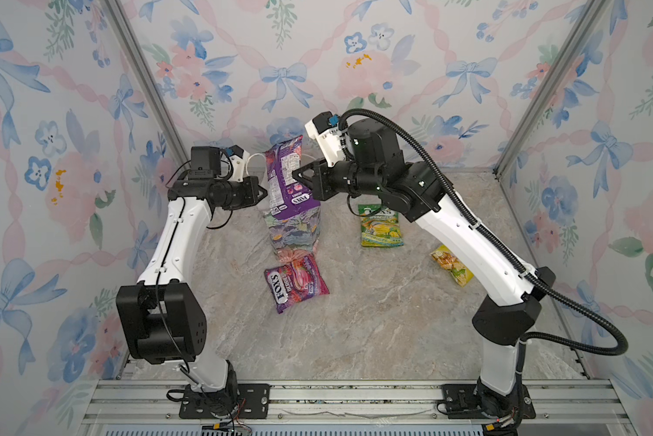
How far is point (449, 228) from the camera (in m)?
0.468
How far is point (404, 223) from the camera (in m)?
1.084
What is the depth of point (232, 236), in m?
1.050
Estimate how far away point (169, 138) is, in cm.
110.8
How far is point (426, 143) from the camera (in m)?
1.188
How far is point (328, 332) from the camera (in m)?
0.861
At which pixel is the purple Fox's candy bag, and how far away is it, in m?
(297, 280), 0.912 m
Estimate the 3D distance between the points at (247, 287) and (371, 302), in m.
0.356
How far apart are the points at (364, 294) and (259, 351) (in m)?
0.315
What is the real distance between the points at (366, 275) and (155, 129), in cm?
82.1
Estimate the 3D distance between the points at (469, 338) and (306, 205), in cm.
56.9
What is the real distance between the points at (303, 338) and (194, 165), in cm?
51.2
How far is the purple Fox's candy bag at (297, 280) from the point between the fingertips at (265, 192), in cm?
26.2
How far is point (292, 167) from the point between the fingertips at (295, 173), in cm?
1.2
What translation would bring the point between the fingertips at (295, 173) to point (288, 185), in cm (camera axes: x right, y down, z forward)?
-1.6, 2.2, 1.8
